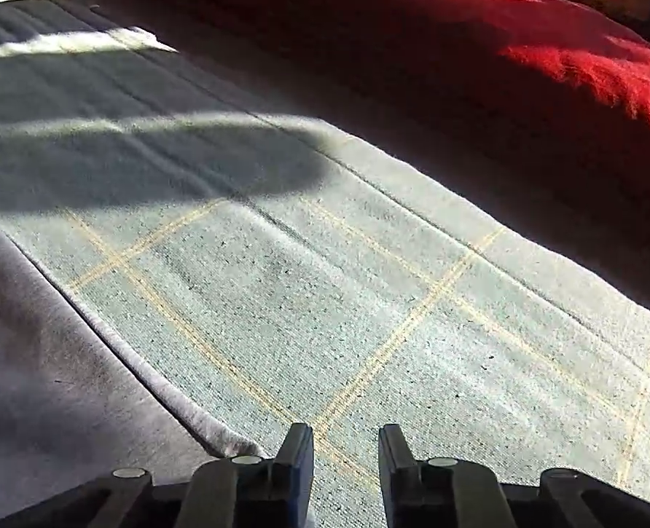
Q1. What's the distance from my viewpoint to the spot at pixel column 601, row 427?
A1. 11.5 inches

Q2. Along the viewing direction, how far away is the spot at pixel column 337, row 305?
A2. 12.8 inches

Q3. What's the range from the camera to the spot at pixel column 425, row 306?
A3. 13.4 inches

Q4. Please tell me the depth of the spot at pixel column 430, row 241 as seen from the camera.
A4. 15.5 inches

